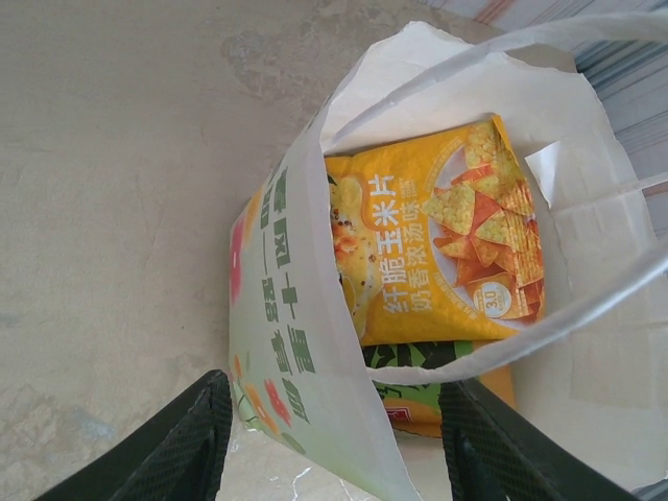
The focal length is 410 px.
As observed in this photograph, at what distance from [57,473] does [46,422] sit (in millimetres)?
36

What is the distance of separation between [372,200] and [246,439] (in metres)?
0.23

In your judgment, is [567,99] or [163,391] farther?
[163,391]

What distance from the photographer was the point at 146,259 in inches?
13.32

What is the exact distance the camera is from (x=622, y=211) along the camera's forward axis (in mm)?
215

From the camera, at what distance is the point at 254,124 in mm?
412

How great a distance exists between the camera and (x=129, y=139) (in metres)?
0.35

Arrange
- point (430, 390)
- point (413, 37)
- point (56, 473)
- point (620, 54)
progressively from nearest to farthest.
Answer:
point (413, 37) < point (430, 390) < point (56, 473) < point (620, 54)

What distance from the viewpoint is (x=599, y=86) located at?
2.510ft

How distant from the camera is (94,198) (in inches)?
12.99

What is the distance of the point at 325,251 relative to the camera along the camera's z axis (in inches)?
4.95

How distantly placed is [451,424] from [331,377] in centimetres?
5.5

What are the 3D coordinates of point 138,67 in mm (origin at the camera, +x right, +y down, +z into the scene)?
(-176, -166, 371)

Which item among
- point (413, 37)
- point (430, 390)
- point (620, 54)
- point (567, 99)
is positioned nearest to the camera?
point (413, 37)

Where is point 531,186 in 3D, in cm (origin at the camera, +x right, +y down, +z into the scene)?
(12.7, -3.9, 25.4)

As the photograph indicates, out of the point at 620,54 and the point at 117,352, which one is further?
the point at 620,54

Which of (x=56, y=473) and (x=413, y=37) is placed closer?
(x=413, y=37)

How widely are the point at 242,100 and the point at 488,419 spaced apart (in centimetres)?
40.4

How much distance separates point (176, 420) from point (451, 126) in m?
0.23

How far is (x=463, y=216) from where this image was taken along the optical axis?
0.807ft

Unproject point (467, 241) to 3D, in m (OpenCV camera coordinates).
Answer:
(0.083, -0.004, 0.247)

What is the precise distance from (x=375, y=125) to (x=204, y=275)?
0.20m

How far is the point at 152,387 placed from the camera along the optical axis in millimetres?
320
